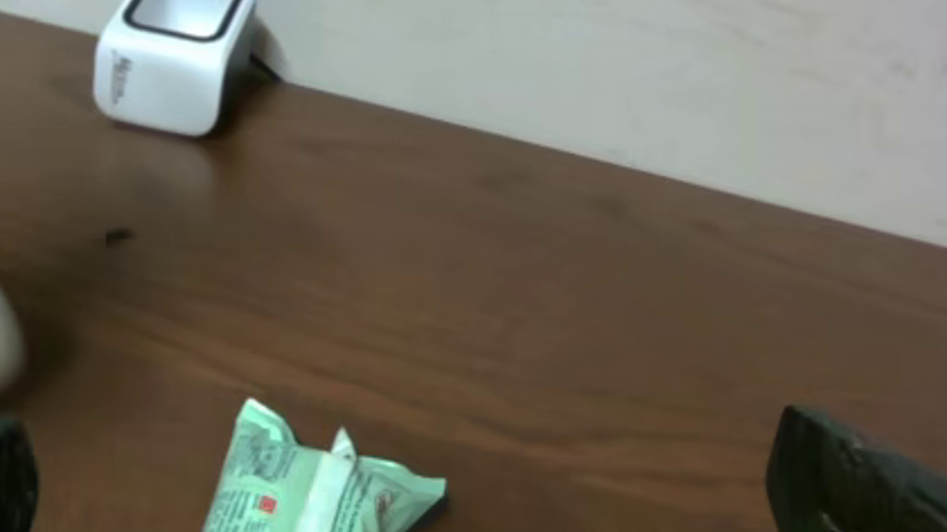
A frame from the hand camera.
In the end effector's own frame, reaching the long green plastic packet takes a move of 0.024 metres to the left, 0.115 metres down and 0.103 metres forward.
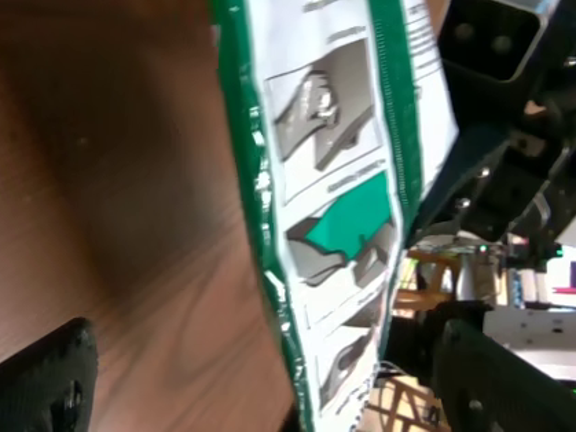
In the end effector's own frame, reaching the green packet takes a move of 0.025 metres to the right, 0.026 metres up and 0.063 metres forward.
